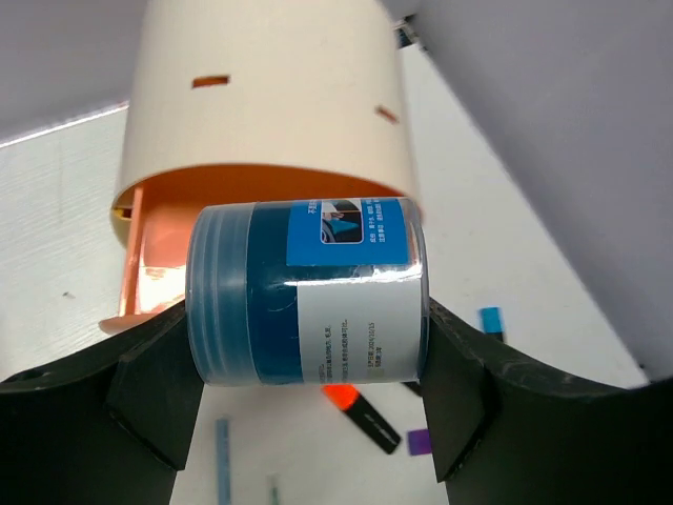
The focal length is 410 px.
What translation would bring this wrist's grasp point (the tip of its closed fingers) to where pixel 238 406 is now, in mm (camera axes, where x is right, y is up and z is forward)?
(-87, -136, 270)

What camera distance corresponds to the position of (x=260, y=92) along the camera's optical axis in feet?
0.777

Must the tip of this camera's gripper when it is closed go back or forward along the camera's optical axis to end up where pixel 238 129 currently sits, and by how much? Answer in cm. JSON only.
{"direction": "forward", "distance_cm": 7.7}

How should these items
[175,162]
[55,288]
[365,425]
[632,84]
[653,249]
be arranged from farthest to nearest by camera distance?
[653,249]
[632,84]
[365,425]
[55,288]
[175,162]

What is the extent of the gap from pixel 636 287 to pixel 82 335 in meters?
0.724

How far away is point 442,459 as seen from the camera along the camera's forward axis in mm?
110

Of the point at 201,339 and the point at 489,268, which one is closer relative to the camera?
the point at 201,339

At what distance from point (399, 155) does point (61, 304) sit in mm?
347

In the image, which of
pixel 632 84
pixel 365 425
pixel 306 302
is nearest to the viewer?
pixel 306 302

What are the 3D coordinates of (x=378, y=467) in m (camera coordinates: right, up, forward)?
(0.054, -0.229, 0.446)

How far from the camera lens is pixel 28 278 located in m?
0.393

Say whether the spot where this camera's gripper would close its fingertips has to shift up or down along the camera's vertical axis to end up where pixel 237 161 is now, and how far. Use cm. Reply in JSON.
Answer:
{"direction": "up", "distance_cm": 6.7}

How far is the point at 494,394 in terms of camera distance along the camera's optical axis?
0.245 feet

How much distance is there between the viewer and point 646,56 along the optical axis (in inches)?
18.55

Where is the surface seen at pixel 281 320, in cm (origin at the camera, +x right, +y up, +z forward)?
(-1.3, -1.8, 11.4)

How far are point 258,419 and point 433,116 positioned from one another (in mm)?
483

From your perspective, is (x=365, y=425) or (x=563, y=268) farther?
(x=563, y=268)

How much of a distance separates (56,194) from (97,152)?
0.205 feet

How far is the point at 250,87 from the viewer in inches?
9.33

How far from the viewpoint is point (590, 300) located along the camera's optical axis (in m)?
0.612

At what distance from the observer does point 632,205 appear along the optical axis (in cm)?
55.6

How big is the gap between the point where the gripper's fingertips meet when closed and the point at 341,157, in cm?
11.8

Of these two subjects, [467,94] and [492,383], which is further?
[467,94]

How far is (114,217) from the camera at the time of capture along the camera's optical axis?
0.272 m

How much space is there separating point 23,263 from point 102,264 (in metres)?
0.069

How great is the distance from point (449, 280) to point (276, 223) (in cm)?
45.5

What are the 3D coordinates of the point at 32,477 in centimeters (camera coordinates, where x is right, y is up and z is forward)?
(-4.5, -3.4, 6.3)
